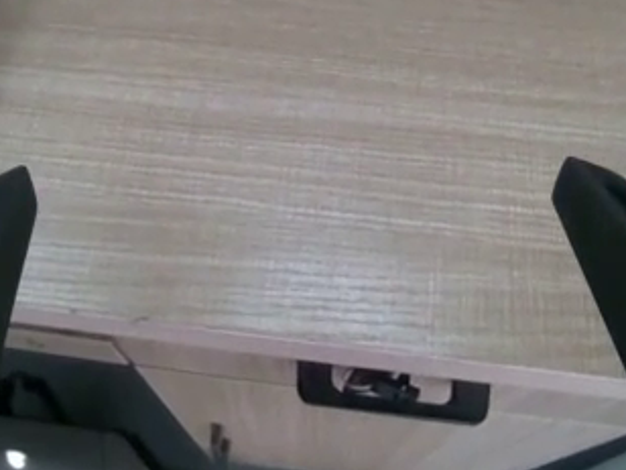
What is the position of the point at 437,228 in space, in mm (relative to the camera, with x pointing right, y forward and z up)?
(61, 338, 3)

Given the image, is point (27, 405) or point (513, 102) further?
point (27, 405)

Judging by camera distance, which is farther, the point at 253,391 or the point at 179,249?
the point at 253,391

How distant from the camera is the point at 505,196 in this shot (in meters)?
0.35

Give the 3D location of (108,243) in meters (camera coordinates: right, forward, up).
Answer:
(-0.102, 0.321, -0.004)

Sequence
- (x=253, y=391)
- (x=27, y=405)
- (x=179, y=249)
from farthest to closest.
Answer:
(x=27, y=405)
(x=253, y=391)
(x=179, y=249)

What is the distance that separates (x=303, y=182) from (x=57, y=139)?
13.5 centimetres

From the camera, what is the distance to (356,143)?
356 mm

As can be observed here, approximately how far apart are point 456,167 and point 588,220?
23.8cm

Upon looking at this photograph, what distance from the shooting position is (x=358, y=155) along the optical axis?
353 millimetres

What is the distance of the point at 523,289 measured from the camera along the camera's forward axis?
12.92 inches

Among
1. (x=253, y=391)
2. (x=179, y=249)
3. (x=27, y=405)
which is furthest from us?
(x=27, y=405)

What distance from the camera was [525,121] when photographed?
37.0 cm

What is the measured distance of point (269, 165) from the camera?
0.35 meters

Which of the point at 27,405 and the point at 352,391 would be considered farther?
the point at 27,405

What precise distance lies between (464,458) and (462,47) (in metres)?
0.43

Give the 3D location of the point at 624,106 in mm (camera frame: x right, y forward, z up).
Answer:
(169, 378, 70)

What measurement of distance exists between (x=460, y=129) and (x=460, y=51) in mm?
54

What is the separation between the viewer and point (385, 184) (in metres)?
0.35

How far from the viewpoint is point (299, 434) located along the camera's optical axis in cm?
62.5

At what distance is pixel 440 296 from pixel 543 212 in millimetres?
73

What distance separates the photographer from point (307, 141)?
1.163 ft

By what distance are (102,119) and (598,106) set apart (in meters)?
0.27
